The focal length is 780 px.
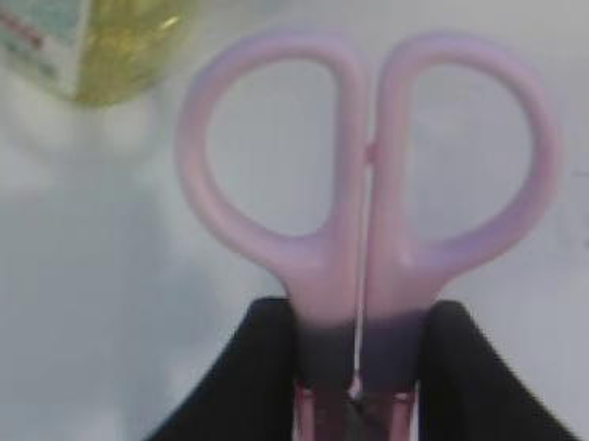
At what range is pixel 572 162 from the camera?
0.939ft

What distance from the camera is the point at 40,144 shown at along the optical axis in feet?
0.787

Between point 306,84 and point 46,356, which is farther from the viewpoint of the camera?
point 306,84

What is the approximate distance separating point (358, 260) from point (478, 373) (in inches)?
0.98

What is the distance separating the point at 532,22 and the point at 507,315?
11.5cm

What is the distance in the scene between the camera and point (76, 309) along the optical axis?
0.768 feet

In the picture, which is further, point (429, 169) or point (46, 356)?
point (429, 169)

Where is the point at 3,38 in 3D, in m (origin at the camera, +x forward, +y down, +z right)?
(0.218, -0.050, -0.080)

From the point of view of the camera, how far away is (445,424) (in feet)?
0.310

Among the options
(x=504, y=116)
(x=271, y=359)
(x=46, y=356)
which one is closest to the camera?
(x=271, y=359)

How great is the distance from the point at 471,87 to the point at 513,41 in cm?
2.9

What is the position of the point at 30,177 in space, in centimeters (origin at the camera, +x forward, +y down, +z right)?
(23.7, -1.3, -7.8)

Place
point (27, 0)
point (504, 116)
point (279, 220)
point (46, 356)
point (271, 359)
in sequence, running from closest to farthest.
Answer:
point (271, 359) → point (27, 0) → point (46, 356) → point (279, 220) → point (504, 116)

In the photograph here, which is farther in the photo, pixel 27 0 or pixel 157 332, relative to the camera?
pixel 157 332

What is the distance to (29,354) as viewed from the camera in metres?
0.229

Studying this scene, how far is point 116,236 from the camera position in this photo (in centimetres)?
24.0

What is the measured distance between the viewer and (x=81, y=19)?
0.185 m

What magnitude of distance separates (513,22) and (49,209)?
18.1 centimetres

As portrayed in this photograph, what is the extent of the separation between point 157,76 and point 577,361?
0.172 m

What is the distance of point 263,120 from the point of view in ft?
0.849

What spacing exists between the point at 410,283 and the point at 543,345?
173mm

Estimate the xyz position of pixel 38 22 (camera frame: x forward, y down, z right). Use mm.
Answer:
(196, -50, -64)

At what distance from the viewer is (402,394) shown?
119 mm
